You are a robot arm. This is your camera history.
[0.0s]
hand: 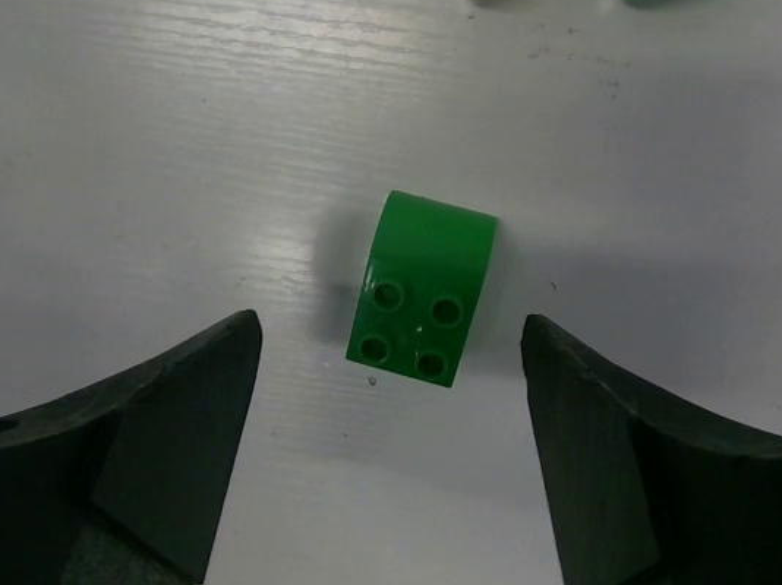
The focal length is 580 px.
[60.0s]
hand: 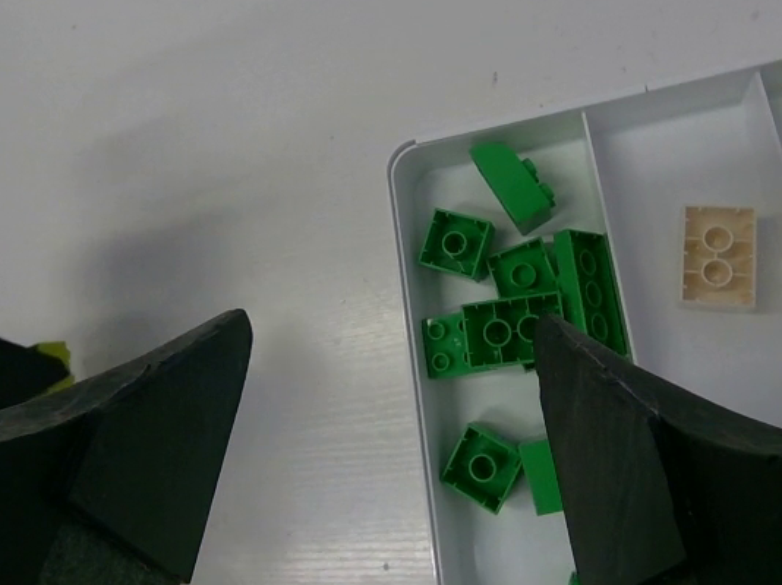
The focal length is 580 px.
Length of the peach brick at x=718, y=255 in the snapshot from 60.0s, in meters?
0.047m
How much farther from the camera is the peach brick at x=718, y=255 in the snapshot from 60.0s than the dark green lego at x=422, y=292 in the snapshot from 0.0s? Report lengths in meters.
0.114m
